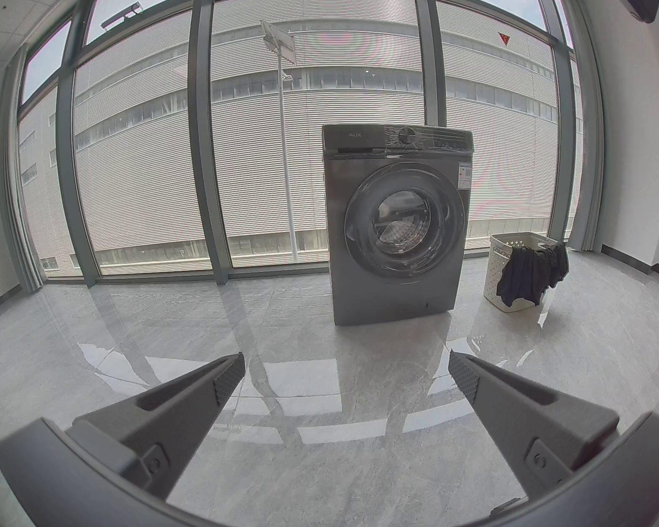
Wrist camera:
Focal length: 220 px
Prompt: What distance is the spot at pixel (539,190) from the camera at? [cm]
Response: The camera is 140.3 cm from the spot at pixel (539,190).

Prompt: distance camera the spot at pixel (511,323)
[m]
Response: 0.840 m from the camera.

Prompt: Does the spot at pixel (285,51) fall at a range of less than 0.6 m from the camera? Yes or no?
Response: No.

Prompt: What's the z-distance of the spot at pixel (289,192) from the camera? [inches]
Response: About 53.5 in from the camera.

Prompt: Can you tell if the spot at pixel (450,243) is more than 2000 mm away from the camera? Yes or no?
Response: No.

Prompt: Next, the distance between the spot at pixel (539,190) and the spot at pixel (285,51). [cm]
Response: My estimate is 231.2 cm.

